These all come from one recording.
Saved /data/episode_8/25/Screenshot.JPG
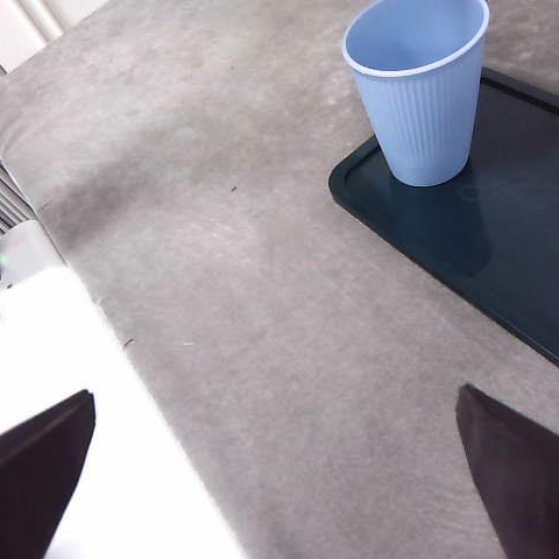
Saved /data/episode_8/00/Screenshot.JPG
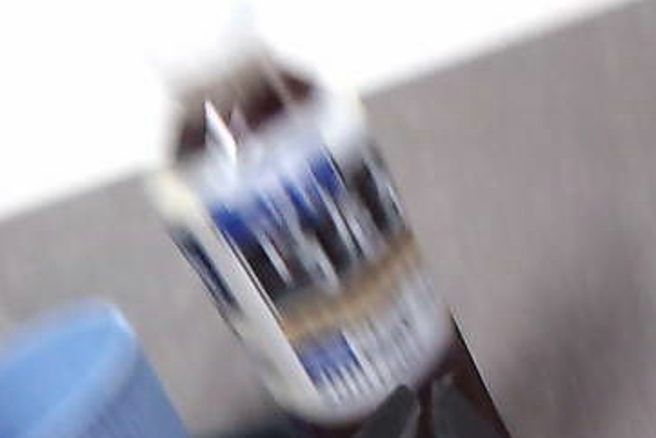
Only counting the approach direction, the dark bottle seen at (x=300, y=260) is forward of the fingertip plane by 8.3 centimeters.
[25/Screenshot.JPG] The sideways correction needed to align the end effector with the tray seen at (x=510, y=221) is 15.1 centimeters to the right.
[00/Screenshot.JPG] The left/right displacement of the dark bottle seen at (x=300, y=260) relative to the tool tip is 3.1 centimeters to the left.
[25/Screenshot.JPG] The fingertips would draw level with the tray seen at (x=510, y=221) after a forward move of 22.5 centimeters.
